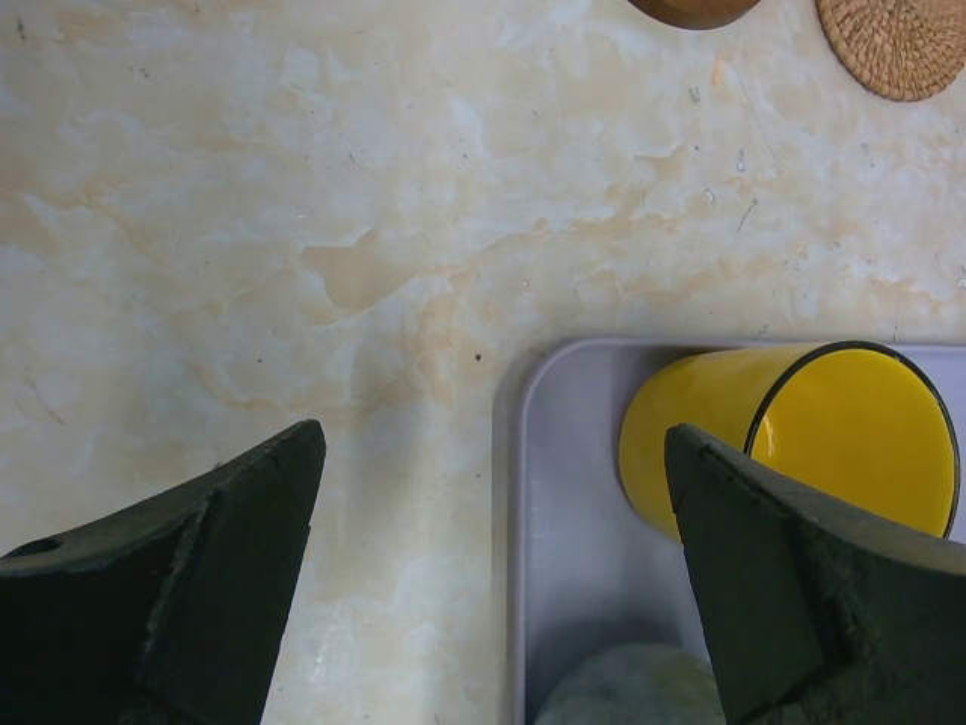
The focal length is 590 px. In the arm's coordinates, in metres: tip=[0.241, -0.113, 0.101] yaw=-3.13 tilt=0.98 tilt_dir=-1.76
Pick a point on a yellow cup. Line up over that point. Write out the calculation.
Yellow cup: at (847, 419)
Spot straight below the gripper: (431, 429)
Error right in the image: about 0.150 m
Error up in the image: about 0.003 m
Image right, in the arm's axes = (cos(yaw), sin(yaw)) = (cos(-3.13), sin(-3.13)) = (-1.000, -0.012)
Image up, in the arm's axes = (-sin(yaw), cos(yaw)) = (0.012, -1.000)
Move = error right * image right + error up * image up = 0.150 * (-1.000, -0.012) + 0.003 * (0.012, -1.000) = (-0.150, -0.005) m
Goal = tip + move = (0.241, -0.113) + (-0.150, -0.005) = (0.091, -0.118) m
Distance to move = sqrt((-0.150)^2 + (-0.005)^2) = 0.150 m
Lined up before the move (within 0.02 m)? 0.150 >= 0.02, so no
